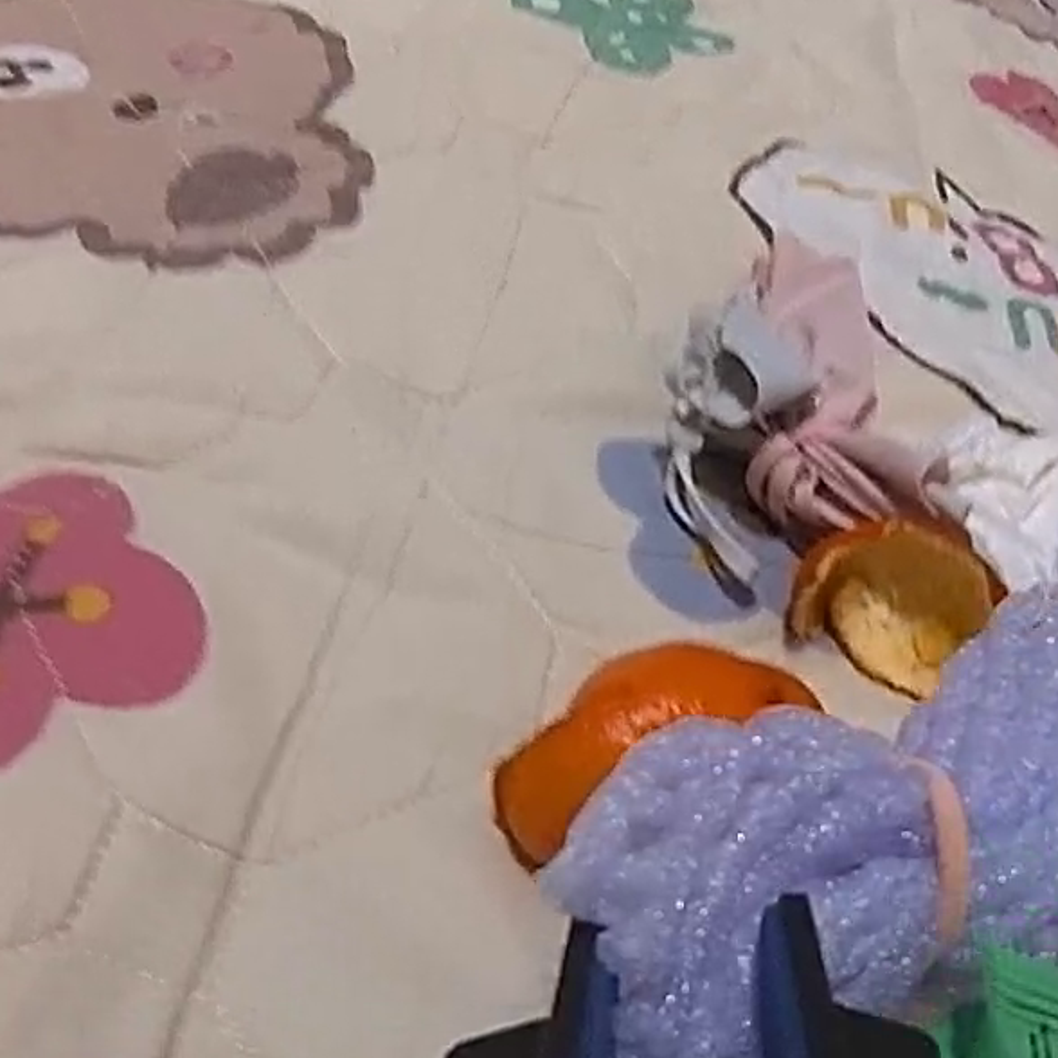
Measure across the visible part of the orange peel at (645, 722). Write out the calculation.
Real size: about 5.4 cm
Edge pixels: (494, 807), (758, 660)
Apparent size = sqrt((758 - 494)^2 + (807 - 660)^2) = 302 px
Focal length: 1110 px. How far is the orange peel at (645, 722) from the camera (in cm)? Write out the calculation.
Distance from the camera = focal length * real size / apparent size = 1110 * 5.4 / 302 = 19.8 cm
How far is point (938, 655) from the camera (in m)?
0.253
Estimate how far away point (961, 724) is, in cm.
15.9
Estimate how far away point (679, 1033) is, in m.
0.117
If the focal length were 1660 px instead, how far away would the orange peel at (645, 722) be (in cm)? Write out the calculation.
Distance from the camera = focal length * real size / apparent size = 1660 * 5.4 / 302 = 29.7 cm
